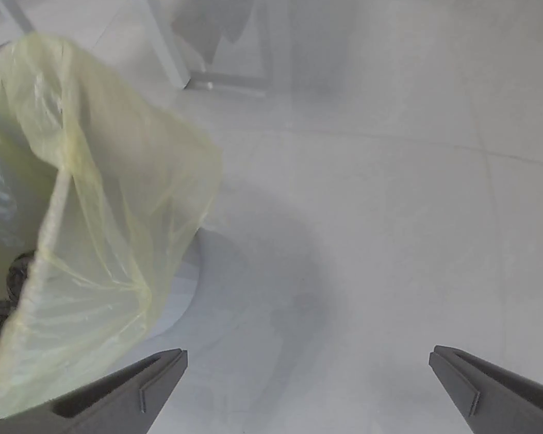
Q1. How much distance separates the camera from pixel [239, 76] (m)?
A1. 0.481 m

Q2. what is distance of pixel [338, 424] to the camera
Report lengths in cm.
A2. 28.7 cm

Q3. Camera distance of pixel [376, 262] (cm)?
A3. 34.5 cm

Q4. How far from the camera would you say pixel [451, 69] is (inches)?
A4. 17.2 in

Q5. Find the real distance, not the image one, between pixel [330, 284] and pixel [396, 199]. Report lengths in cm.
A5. 16.0 cm

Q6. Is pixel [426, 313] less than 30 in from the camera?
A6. yes

